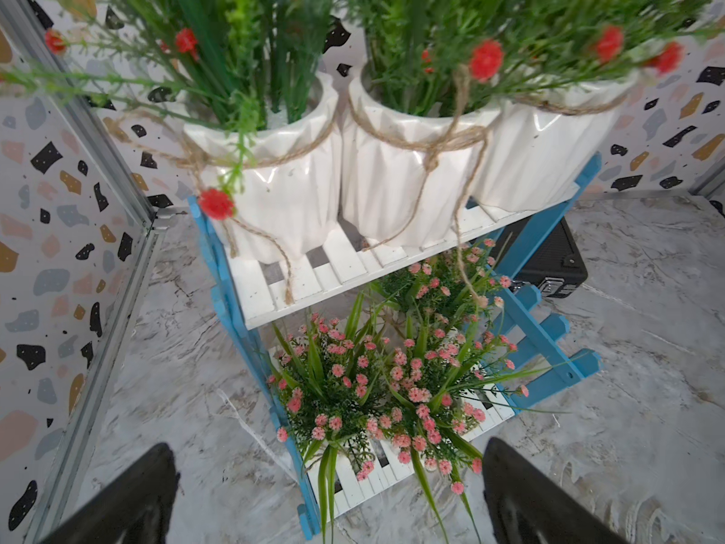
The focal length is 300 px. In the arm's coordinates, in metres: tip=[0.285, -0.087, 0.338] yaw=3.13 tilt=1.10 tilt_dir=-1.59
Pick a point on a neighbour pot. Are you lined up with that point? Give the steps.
Neighbour pot: pixel (286, 202)
Going straight down, the gripper lands at: (322, 494)
Offset right in the picture ≈ -0.022 m
Offset up in the picture ≈ 0.116 m
Picture right, in the arm's axes = (cos(yaw), sin(yaw)) = (cos(3.13), sin(3.13)) = (-1.000, 0.012)
Picture up, in the arm's axes = (-sin(yaw), cos(yaw)) = (-0.012, -1.000)
Move = offset right × picture right + offset up × picture up = -0.022 × (-1.000, 0.012) + 0.116 × (-0.012, -1.000) = (0.021, -0.116) m
Goal = tip + move = (0.285, -0.087) + (0.021, -0.116) = (0.306, -0.203) m
Distance to move = √(0.021² + (-0.116)²) = 0.118 m
Lined up (within 0.02 m)? 0.118 ≥ 0.02, so no
